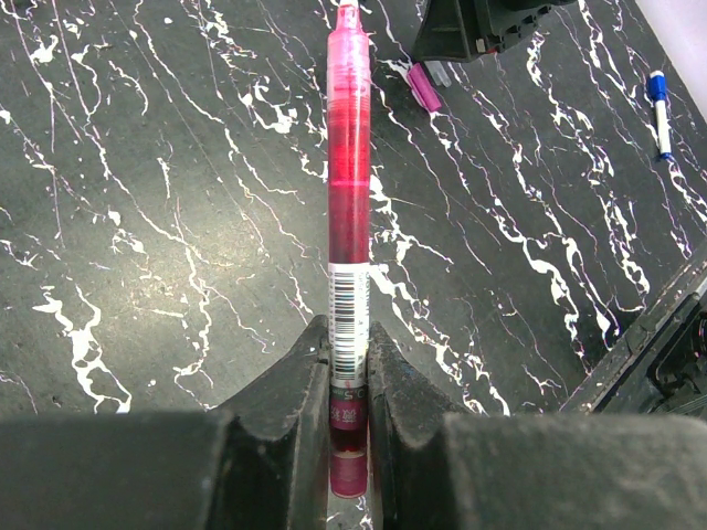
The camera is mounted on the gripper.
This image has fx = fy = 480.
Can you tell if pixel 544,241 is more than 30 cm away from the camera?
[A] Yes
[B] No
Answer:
A
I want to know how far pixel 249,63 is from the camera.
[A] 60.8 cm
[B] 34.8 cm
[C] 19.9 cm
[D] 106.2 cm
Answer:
B
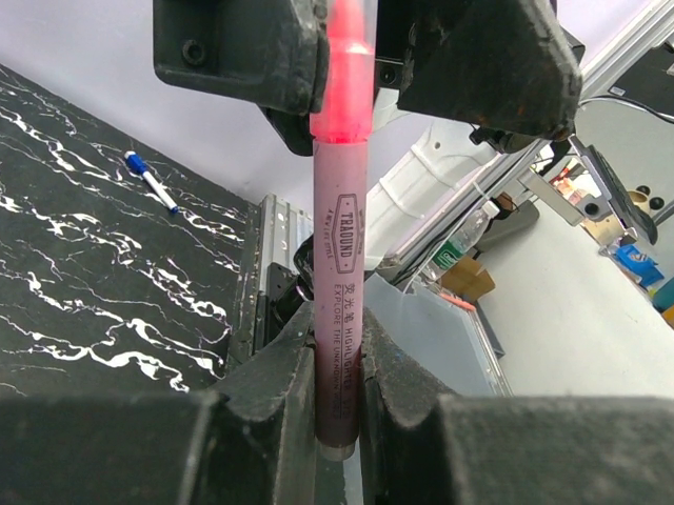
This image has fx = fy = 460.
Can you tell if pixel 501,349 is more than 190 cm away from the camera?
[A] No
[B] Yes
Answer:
B
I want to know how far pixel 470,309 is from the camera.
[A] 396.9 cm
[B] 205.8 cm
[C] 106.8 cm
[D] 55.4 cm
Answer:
C
